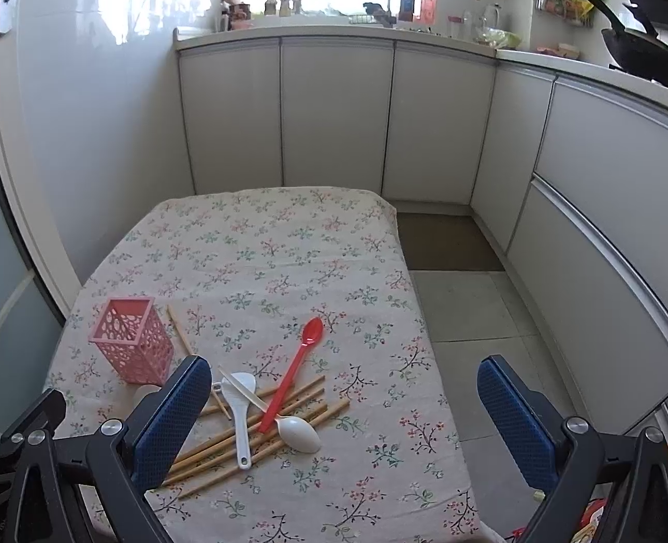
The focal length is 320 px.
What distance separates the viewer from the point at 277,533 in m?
0.242

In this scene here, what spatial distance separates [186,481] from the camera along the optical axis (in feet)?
0.908

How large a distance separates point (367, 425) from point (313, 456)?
0.249 ft

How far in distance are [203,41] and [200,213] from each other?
0.730 meters

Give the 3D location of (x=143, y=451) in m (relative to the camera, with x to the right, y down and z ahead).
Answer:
(-0.051, 0.048, 0.064)

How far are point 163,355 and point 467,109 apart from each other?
1.243m

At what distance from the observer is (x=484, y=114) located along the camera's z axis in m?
1.043

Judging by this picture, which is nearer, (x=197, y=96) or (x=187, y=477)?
(x=187, y=477)

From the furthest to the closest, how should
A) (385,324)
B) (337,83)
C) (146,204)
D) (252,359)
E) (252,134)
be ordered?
(252,134) → (337,83) → (146,204) → (385,324) → (252,359)

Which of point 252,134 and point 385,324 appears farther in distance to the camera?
point 252,134

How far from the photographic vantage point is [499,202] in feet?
3.426

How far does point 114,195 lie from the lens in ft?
2.385

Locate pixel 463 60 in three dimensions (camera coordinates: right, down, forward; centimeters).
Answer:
(47.4, -78.2, 91.8)

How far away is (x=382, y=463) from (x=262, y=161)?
3.800ft

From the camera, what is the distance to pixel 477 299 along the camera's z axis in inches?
38.39

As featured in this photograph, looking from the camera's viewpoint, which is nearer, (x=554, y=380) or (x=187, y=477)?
(x=187, y=477)

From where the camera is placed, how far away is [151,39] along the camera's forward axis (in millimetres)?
708

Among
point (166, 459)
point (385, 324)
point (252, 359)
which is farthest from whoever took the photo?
point (385, 324)

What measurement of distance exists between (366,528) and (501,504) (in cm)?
46.6

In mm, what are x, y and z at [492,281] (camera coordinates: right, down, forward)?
(570, 38, 1045)

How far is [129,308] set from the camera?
0.362 meters

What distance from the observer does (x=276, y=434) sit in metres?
0.334

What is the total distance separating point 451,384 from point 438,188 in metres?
0.848
